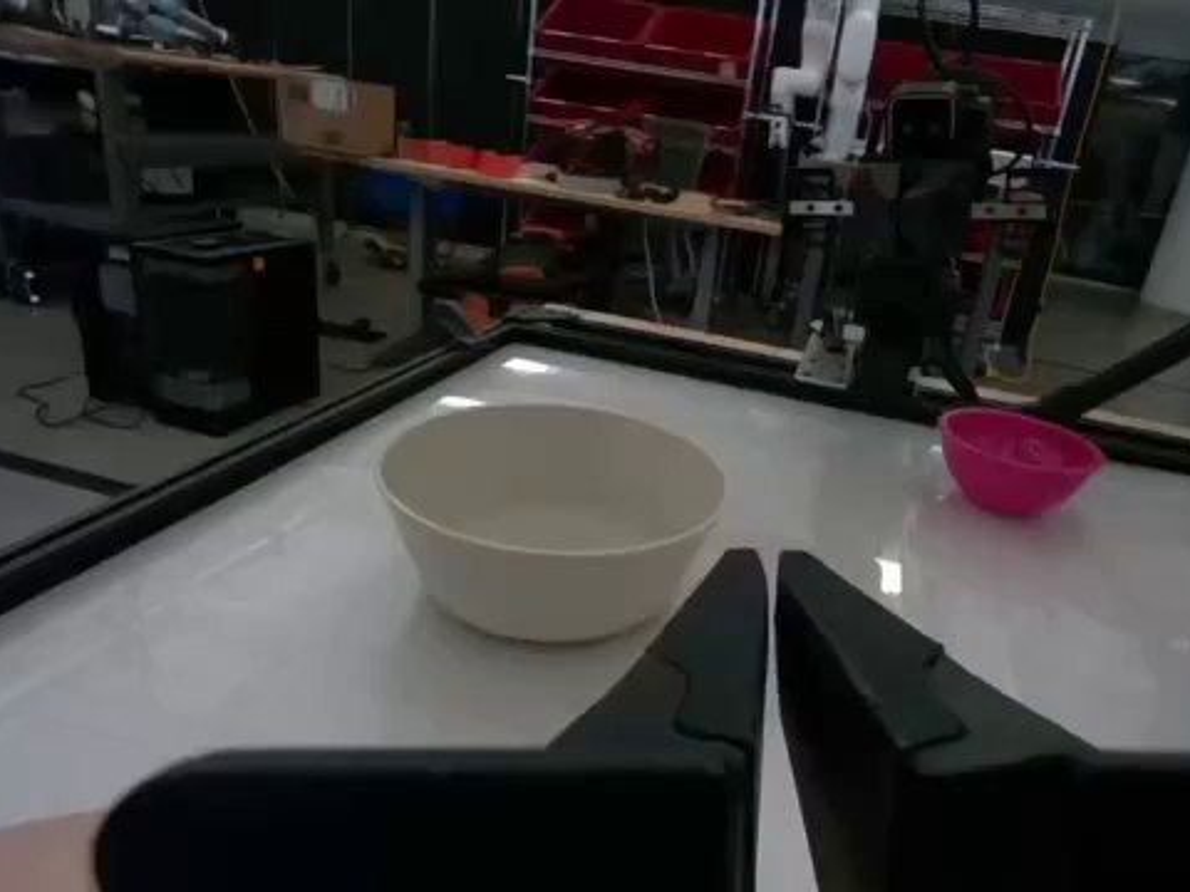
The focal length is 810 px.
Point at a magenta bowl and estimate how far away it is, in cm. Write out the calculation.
Pixel: (1015, 479)
Opposite edges: (943, 444), (1079, 485)
Size in pixels = sqrt((1079 - 943)^2 + (485 - 444)^2) = 142 px
Physical size: about 9.3 cm
Depth = focal length * physical size / size in pixels = 810 * 9.3 / 142 = 53.0 cm
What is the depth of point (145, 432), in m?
2.317
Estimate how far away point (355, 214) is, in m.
3.916
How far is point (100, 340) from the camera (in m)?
2.410
